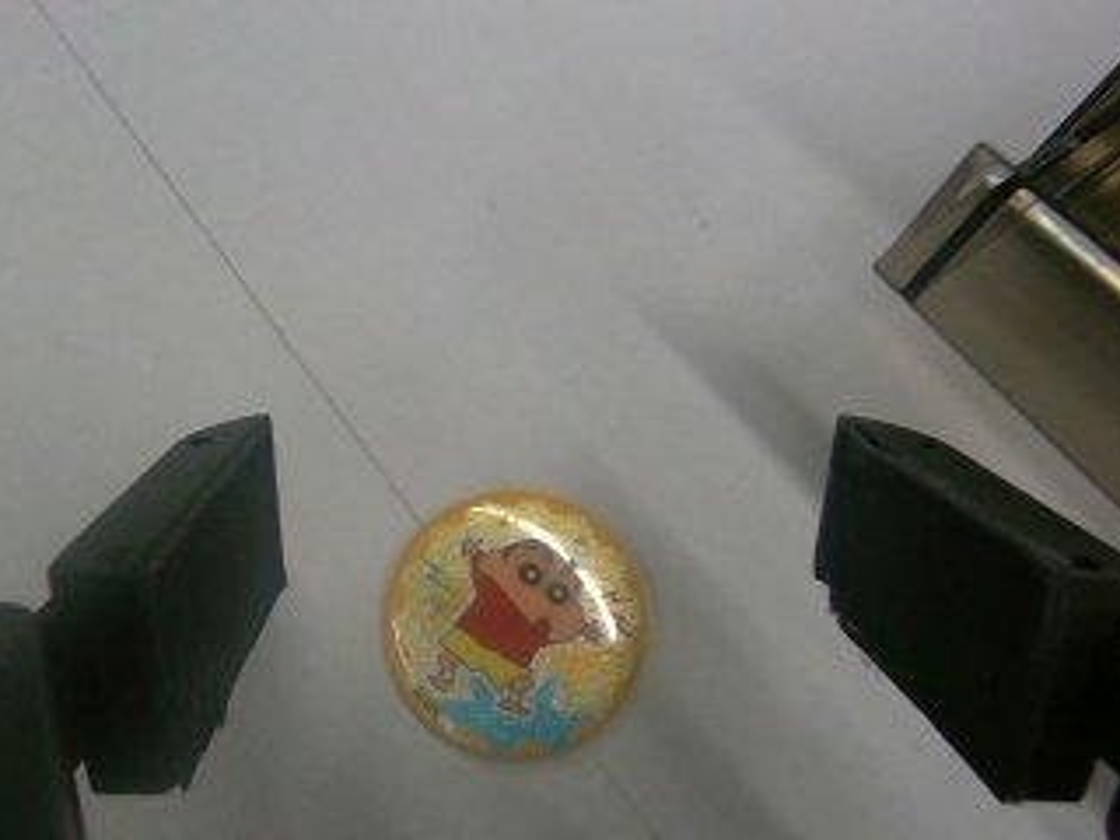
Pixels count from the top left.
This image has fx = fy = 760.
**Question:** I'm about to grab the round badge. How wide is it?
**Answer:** 4.2 centimetres.

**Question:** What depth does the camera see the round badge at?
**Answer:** 12.5 centimetres.

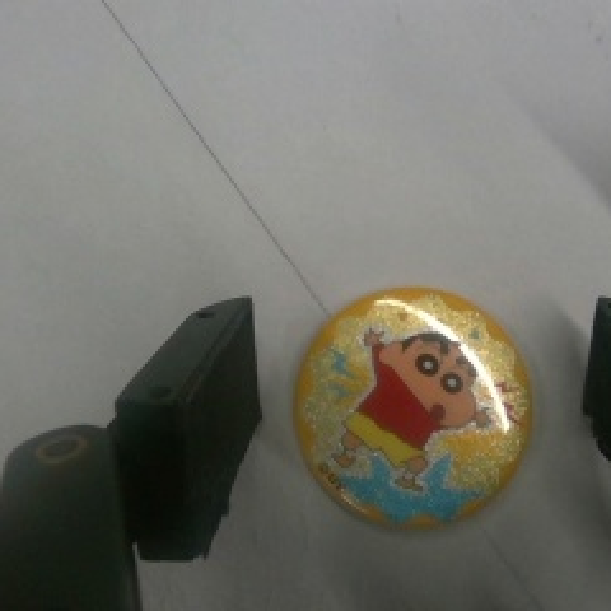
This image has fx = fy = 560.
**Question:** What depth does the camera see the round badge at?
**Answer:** 10.1 centimetres.

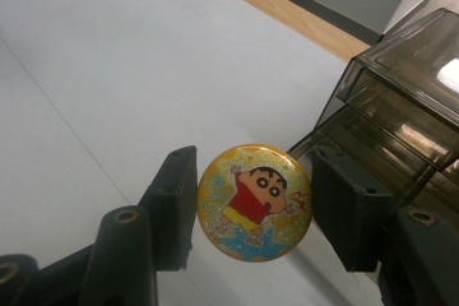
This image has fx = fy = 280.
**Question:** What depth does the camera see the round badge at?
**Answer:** 8.3 centimetres.

